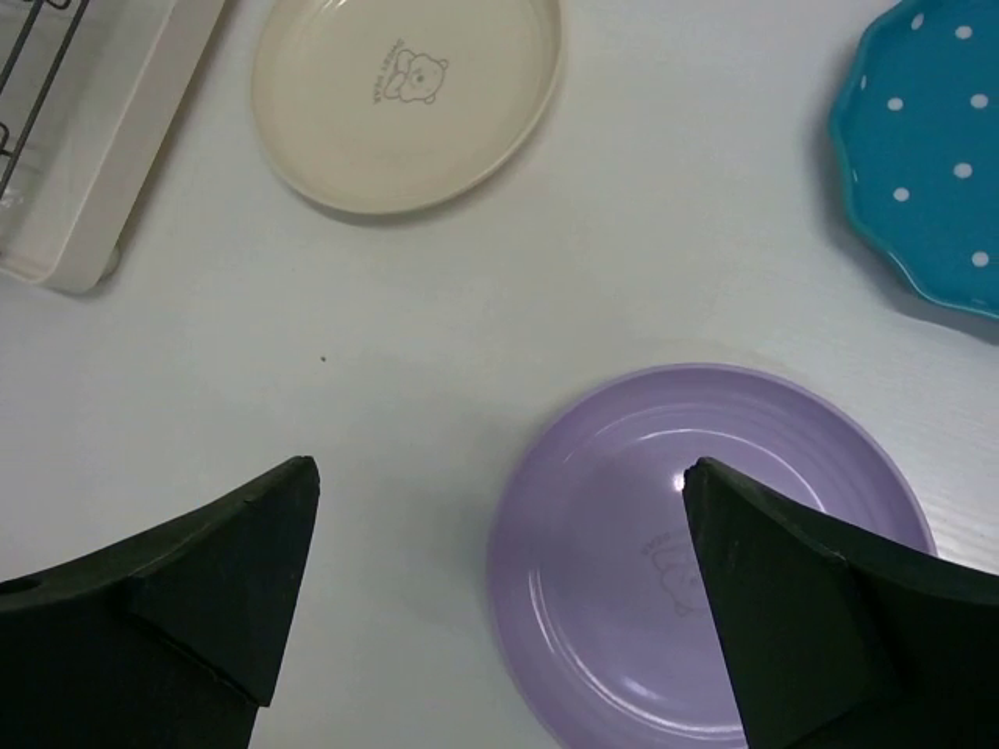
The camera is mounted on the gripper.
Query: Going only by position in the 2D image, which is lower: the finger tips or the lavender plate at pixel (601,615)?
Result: In the 2D image, the lavender plate at pixel (601,615) appears lower than the finger tips.
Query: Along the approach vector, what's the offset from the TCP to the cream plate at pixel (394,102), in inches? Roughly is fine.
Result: 12 in forward.
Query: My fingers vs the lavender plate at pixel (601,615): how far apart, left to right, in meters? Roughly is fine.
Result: Maybe 0.05 m right.
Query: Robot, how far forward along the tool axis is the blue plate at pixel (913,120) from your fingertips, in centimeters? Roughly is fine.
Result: Something like 21 cm.
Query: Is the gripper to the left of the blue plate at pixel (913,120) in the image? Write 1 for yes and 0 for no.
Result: 1
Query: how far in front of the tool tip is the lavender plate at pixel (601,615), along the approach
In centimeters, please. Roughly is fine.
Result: The lavender plate at pixel (601,615) is 3 cm ahead.
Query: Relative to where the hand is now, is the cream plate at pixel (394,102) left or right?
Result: It's left for the cream plate at pixel (394,102).
